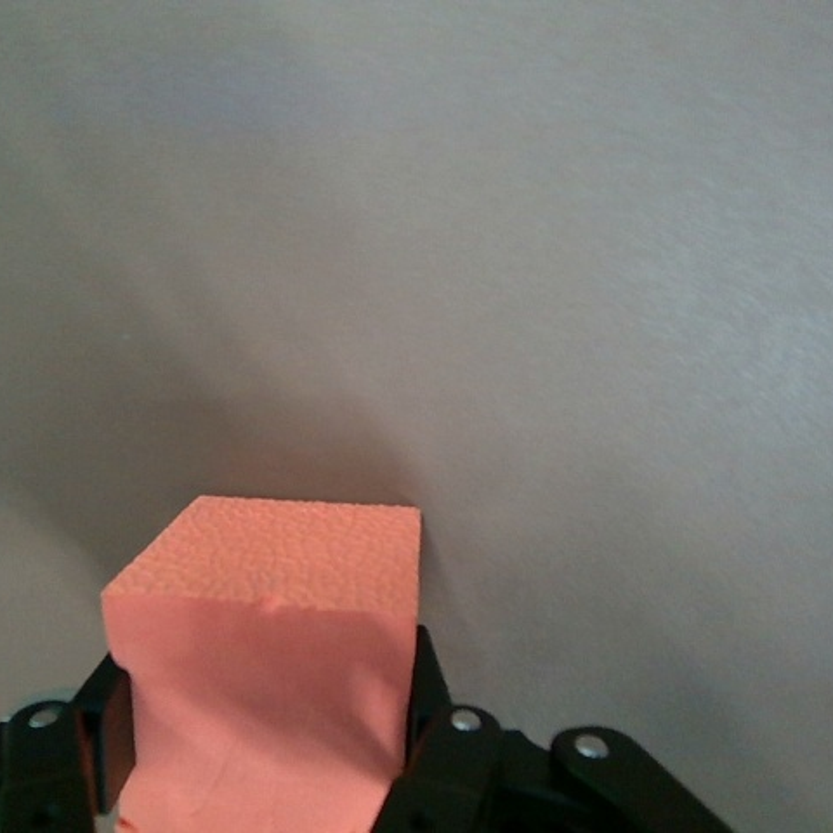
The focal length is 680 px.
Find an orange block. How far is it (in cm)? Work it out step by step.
Pixel: (262, 623)
Opposite edges: (118, 664), (412, 664)
Size in pixels = 412 - 118 = 294 px
Physical size ≈ 5.8 cm
Depth = focal length · physical size / size in pixels = 680 · 5.8 / 294 = 13.4 cm
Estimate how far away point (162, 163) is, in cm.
15.5
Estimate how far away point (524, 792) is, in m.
0.103
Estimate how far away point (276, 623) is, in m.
0.122
